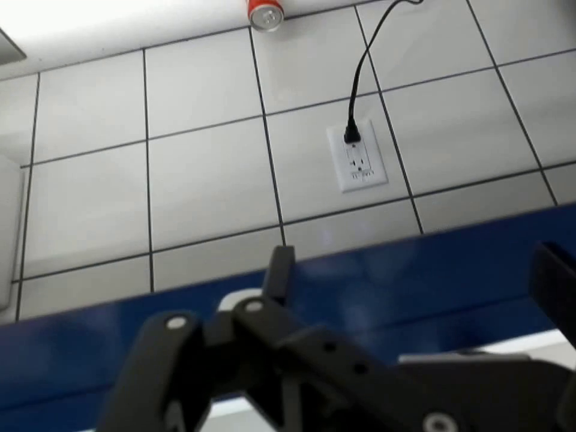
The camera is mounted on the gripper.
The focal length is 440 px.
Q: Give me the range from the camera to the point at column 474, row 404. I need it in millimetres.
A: 80 mm
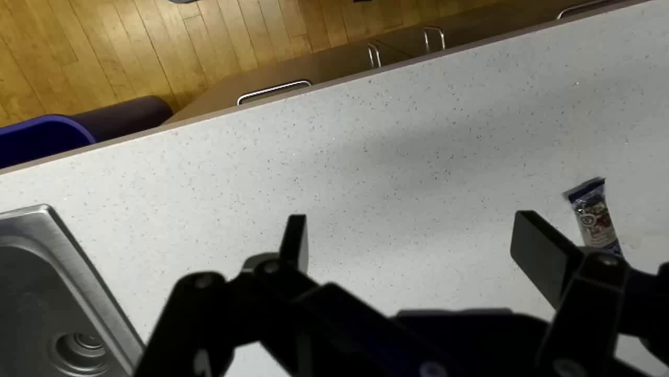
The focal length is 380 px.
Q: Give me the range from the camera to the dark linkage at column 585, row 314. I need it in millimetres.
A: 83 mm
